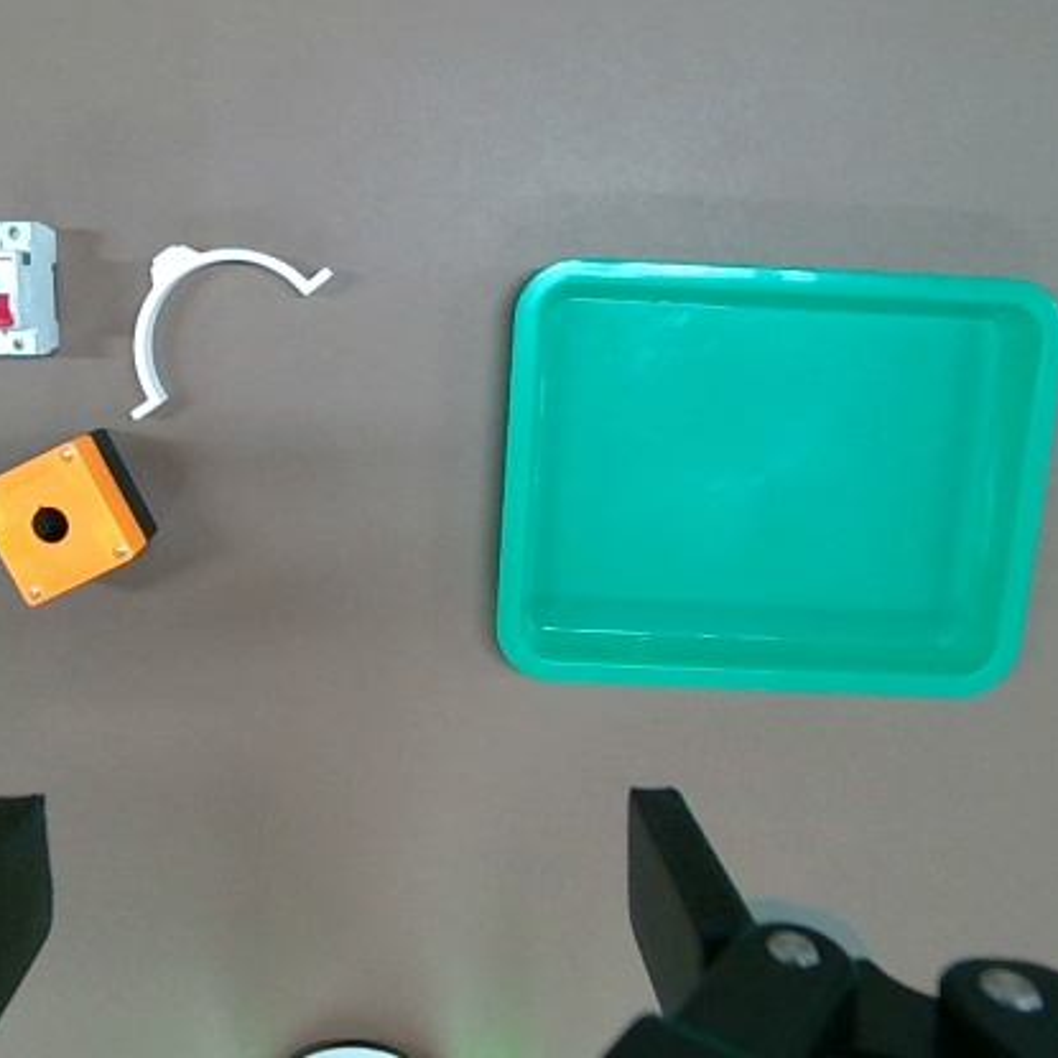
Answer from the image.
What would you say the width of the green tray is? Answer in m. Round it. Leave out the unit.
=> 0.32
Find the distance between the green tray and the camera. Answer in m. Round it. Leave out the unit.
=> 0.63
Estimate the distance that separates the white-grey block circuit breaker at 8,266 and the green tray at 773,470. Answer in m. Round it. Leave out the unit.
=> 0.48
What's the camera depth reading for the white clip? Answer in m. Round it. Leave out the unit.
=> 0.60
